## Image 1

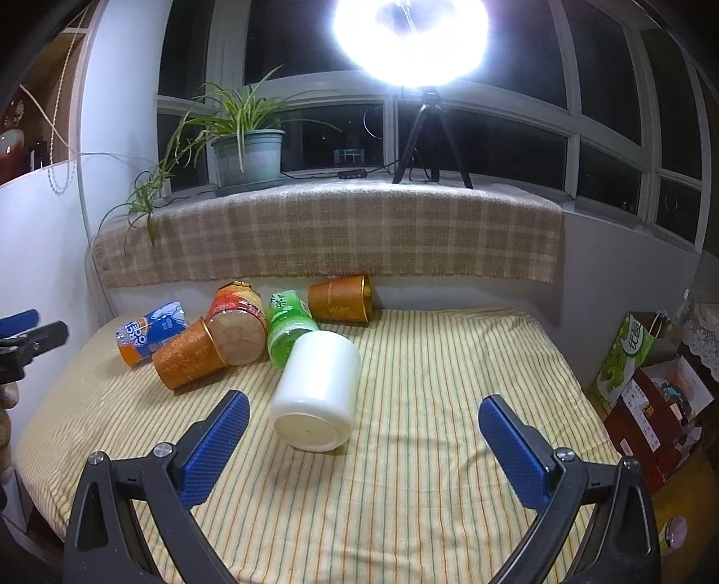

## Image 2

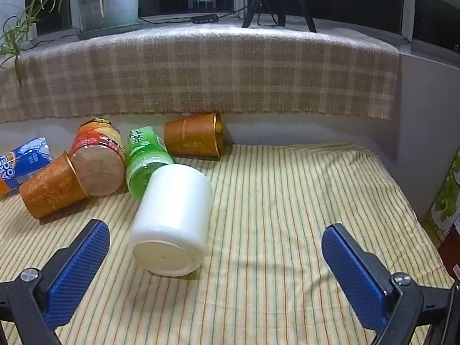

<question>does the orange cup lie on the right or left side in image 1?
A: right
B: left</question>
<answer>B</answer>
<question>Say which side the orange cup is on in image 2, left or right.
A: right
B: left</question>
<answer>B</answer>
